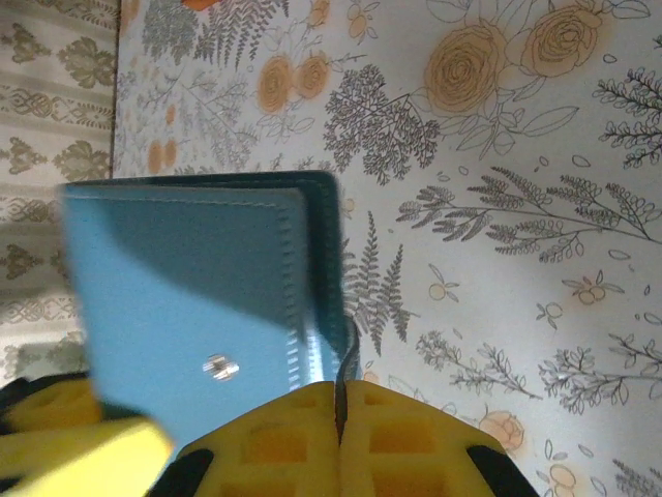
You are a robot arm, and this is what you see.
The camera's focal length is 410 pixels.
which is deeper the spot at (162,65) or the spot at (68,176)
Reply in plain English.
Between the spot at (162,65) and the spot at (68,176), the greater distance from the camera belongs to the spot at (68,176).
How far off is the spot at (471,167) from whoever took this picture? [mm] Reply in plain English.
The range from the camera to the spot at (471,167) is 182mm.
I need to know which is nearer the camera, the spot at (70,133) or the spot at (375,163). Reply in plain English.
Checking the spot at (70,133) against the spot at (375,163), the one with less depth is the spot at (375,163).
